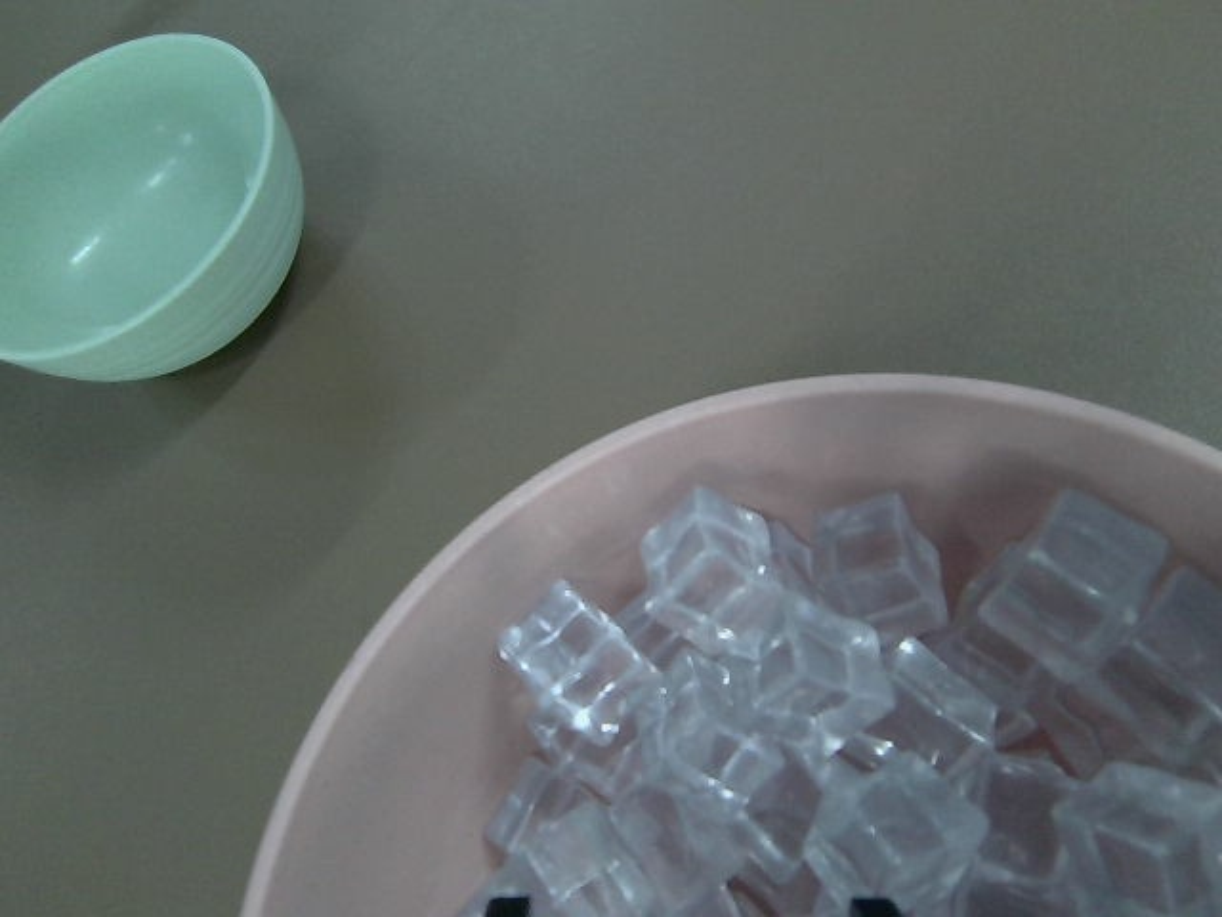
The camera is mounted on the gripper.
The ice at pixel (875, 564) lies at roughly 6.9 inches from the camera.
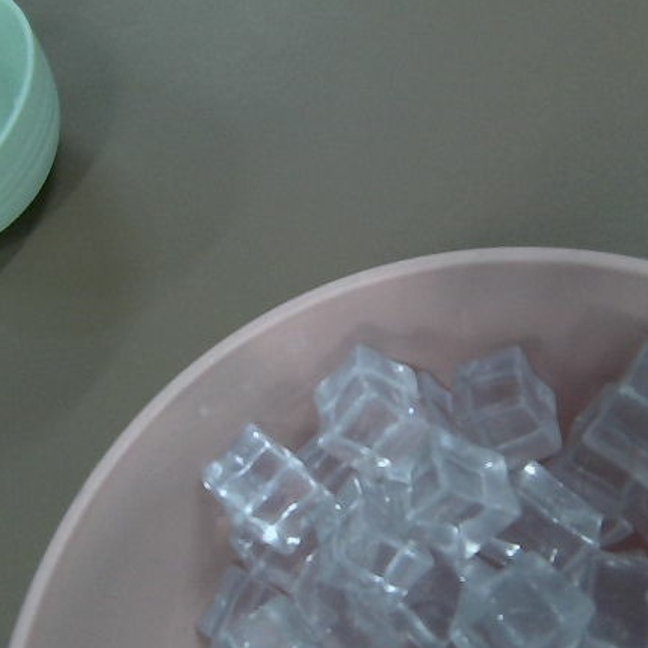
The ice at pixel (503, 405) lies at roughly 6.8 inches from the camera.
